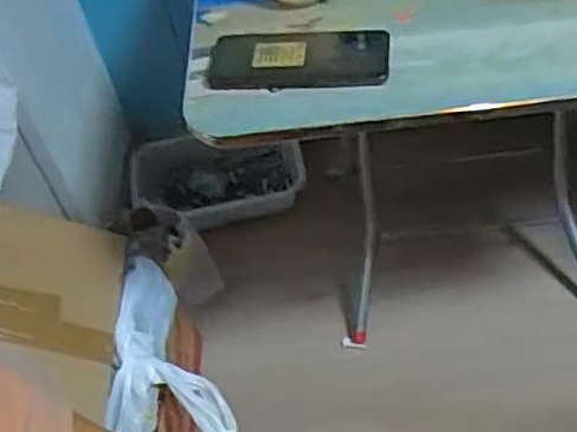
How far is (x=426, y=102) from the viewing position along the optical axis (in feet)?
2.186

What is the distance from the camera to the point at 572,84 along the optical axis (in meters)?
0.642

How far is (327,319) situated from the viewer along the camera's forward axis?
112.1cm

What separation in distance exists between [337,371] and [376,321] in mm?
92

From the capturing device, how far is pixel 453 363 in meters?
1.032

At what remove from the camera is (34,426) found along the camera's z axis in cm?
37.1

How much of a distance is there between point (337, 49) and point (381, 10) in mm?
59

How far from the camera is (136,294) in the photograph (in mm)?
922

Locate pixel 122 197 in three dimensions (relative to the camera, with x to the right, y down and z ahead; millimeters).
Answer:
(-267, -28, 1281)

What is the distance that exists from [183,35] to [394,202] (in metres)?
0.414

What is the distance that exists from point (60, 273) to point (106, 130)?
443mm

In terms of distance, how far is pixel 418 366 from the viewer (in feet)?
3.407

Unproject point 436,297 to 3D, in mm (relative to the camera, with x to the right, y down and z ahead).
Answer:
(218, 119, 1102)

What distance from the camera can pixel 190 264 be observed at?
1114 millimetres

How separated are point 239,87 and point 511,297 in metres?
0.577

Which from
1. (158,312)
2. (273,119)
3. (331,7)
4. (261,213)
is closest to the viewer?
(273,119)

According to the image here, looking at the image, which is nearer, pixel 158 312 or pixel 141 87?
pixel 158 312

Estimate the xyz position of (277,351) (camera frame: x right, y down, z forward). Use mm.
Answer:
(-16, 199, 1121)

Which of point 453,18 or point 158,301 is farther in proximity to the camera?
point 158,301

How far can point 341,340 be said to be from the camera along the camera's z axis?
1.083m

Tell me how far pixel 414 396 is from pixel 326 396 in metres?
0.121

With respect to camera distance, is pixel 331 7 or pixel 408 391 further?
pixel 408 391

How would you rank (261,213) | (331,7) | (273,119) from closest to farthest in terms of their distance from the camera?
(273,119), (331,7), (261,213)
